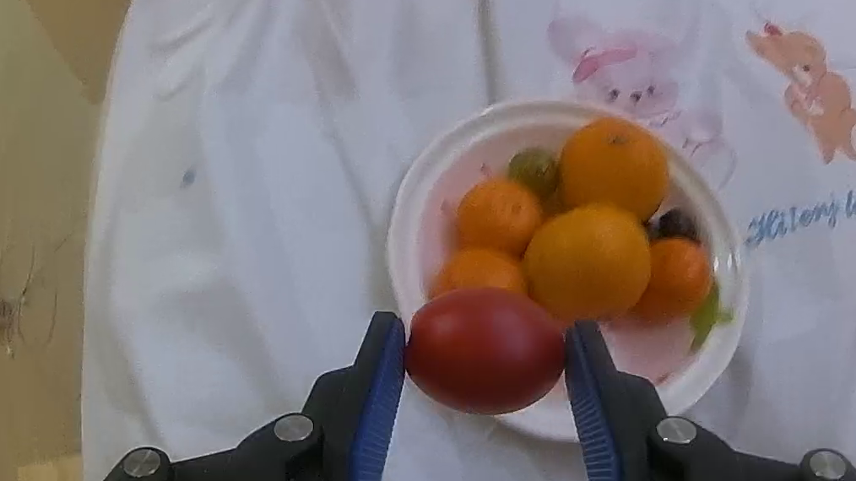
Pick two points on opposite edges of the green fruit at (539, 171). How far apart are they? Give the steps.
Real size: about 3.0 cm
Edge pixels: (515, 154), (558, 184)
Size in the image = sqrt((558 - 515)^2 + (184 - 154)^2) = 52 px
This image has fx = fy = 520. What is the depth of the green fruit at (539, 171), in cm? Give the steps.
Distance from the camera = focal length * real size / size in the image = 520 * 3.0 / 52 = 30.0 cm
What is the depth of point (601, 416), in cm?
8.5
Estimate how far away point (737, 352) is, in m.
0.260
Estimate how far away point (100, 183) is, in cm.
27.5
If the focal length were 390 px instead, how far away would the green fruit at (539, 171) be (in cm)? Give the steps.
Distance from the camera = focal length * real size / size in the image = 390 * 3.0 / 52 = 22.5 cm
